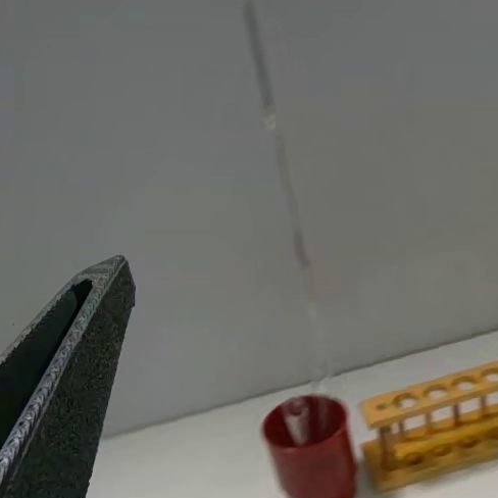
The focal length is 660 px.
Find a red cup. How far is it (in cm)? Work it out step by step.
Pixel: (315, 467)
Edge pixels: (274, 469), (350, 443)
Span in the image = sqrt((350 - 274)**2 + (469 - 443)**2) = 80 px
True span ~ 7.1 cm
Depth = focal length * true span / span in the image = 660 * 7.1 / 80 = 58.6 cm
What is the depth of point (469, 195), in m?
0.757
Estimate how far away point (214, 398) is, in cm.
80.8
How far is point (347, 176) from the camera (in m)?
0.719
